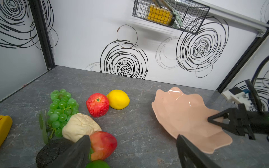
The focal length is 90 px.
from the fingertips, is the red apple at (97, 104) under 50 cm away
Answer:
yep
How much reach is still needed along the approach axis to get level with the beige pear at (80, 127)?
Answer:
9.3 cm ahead.
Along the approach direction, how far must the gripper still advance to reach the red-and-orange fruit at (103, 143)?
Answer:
7.3 cm forward.
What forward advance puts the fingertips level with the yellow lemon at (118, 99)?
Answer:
22.1 cm in the pointing direction.
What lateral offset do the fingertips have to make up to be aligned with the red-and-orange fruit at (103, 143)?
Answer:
I'd say 6.6 cm to the left.
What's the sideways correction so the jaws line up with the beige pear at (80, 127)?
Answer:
That's 12.1 cm to the left.
